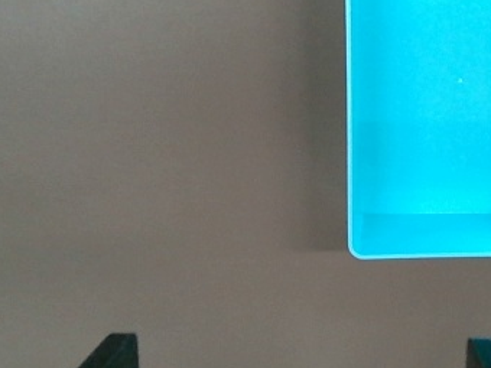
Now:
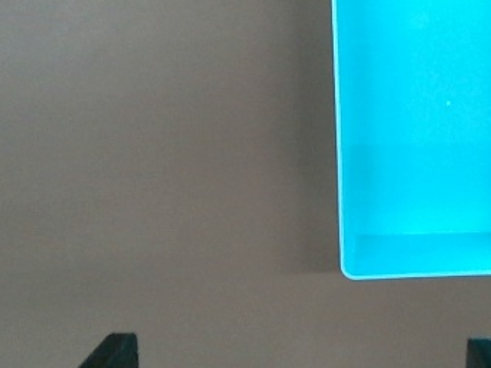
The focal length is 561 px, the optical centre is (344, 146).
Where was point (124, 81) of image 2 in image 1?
[128, 52]
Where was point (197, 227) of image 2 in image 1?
[201, 203]
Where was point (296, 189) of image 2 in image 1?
[303, 166]
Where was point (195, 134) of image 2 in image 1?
[200, 108]
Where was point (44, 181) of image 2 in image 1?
[44, 153]
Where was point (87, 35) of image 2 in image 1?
[89, 3]
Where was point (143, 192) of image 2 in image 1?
[146, 167]
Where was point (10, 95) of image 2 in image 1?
[10, 65]
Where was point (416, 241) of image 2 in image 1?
[424, 221]
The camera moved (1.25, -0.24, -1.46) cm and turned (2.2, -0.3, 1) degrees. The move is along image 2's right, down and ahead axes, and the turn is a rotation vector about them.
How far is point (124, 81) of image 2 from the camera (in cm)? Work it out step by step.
In image 1: (128, 52)
Lens distortion: small
With the camera's turn undone = (128, 52) rotated by (-2.2, 0.3, -1) degrees = (131, 78)
Disparity in x = 131 − 124 = 7 px, too small to triangulate
Depth ≈ 61.9 cm
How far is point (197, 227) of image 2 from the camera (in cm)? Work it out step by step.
In image 1: (201, 203)
Lens distortion: small
With the camera's turn undone = (201, 203) rotated by (-2.2, 0.3, -1) degrees = (205, 227)
Disparity in x = 205 − 197 = 8 px, too small to triangulate
Depth ≈ 64.7 cm
